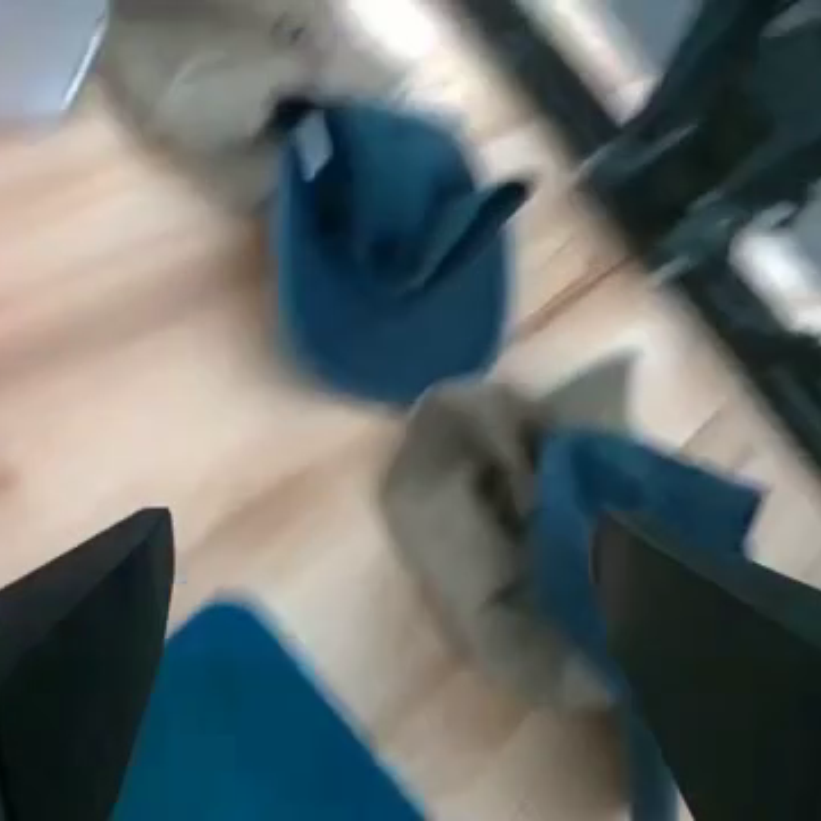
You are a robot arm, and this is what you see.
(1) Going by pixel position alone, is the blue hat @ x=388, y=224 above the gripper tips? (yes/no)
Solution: Yes
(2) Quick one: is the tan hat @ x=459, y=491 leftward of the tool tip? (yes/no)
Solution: No
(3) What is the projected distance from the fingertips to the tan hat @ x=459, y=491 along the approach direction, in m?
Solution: 0.288 meters
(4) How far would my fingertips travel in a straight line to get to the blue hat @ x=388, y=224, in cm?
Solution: 38.2 centimeters
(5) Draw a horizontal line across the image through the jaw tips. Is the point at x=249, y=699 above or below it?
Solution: Below
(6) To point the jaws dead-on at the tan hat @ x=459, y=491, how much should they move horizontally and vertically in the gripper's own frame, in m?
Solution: Right 0.068 meters, then down 0.130 meters
